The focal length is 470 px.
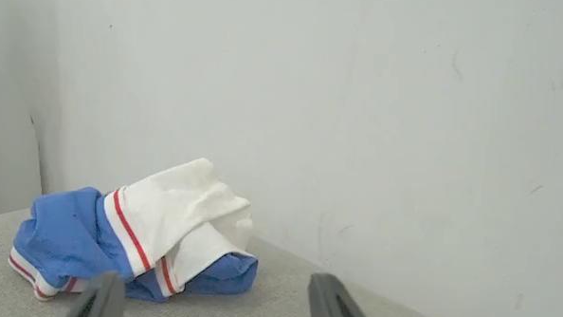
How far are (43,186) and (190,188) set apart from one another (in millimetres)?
962

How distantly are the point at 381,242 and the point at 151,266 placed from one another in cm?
37.7

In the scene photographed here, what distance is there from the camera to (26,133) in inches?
43.14

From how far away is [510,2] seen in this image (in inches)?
20.98

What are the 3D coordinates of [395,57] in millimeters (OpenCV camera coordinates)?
(135, -119, 609)

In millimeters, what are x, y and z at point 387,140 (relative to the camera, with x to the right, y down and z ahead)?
(132, -20, 629)

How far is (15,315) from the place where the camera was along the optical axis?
1.088ft

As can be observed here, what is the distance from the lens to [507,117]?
54.6 cm

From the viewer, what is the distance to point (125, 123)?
3.119 feet

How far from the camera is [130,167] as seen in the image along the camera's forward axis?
3.170 feet

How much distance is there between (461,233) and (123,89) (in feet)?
2.220

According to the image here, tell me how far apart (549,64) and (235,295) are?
0.389 m

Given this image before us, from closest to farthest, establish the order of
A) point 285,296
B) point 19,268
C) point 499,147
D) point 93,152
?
point 19,268 < point 285,296 < point 499,147 < point 93,152

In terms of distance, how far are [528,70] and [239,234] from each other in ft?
1.131

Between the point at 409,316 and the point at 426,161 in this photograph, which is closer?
the point at 409,316

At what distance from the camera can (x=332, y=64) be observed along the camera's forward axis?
662 mm

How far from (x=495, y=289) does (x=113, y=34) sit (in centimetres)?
79.5

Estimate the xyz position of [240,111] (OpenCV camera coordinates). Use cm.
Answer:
(-6.8, -7.4, 76.7)

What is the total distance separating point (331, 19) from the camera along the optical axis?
654 millimetres

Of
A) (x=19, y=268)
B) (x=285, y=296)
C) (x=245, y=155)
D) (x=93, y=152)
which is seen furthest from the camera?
(x=93, y=152)

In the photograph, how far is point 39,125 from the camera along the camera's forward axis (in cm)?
117.8

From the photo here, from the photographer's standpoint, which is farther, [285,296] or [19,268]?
[285,296]

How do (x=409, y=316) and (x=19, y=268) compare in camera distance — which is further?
(x=409, y=316)
